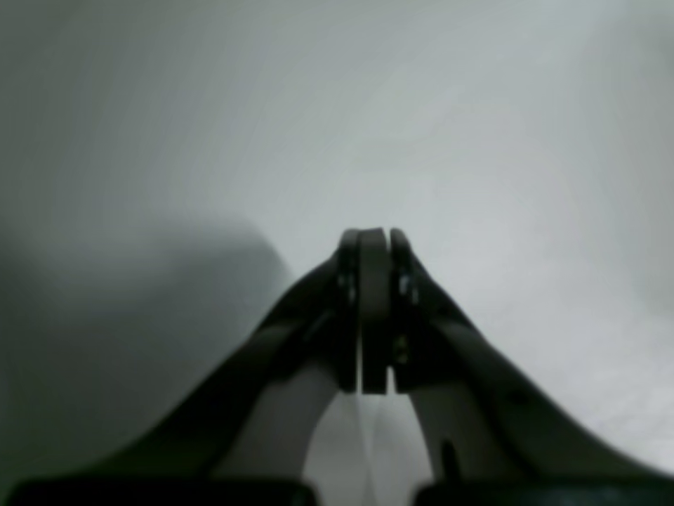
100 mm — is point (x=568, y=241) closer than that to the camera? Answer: no
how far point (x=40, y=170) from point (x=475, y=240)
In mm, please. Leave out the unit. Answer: 213
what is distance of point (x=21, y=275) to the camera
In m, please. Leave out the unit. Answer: 0.19
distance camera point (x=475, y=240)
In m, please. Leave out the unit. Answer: 0.17
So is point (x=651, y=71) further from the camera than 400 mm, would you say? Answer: no
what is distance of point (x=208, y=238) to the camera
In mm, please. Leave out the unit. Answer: 188
